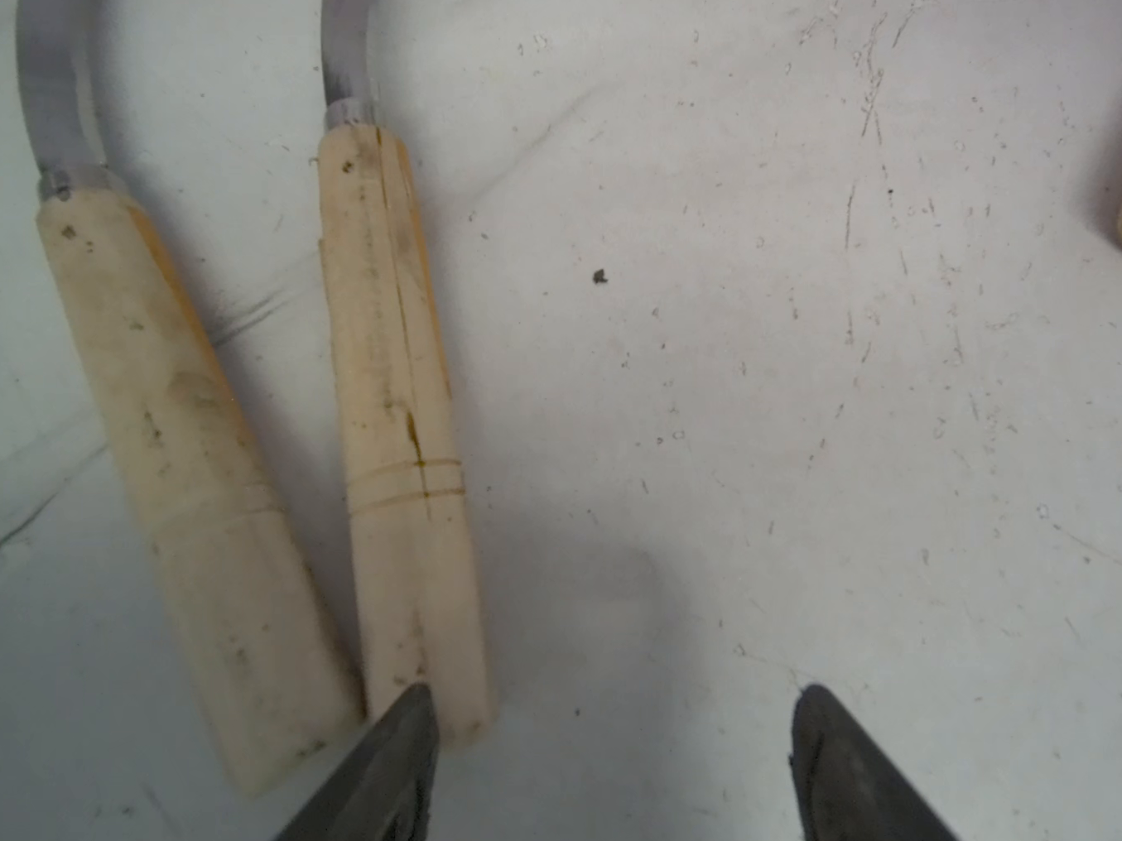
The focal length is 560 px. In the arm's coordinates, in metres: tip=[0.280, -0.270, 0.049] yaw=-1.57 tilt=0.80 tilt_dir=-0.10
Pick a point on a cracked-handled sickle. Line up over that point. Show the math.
Cracked-handled sickle: at (421, 627)
Going straight down, the gripper lands at: (614, 689)
Offset right in the image ≈ -0.039 m
Offset up in the image ≈ 0.014 m
Image right, in the arm's axes = (cos(yaw), sin(yaw)) = (cos(-1.57), sin(-1.57)) = (0.001, -1.000)
Image up, in the arm's axes = (-sin(yaw), cos(yaw)) = (1.000, 0.001)
Move = offset right · image right + offset up · image up = -0.039 · (0.001, -1.000) + 0.014 · (1.000, 0.001) = (0.014, 0.039) m
Goal = tip + move = (0.280, -0.270) + (0.014, 0.039) = (0.294, -0.231) m
Distance to move = √(0.014² + 0.039²) = 0.041 m
Lined up before moving (within 0.02 m)? 0.041 ≥ 0.02, so no
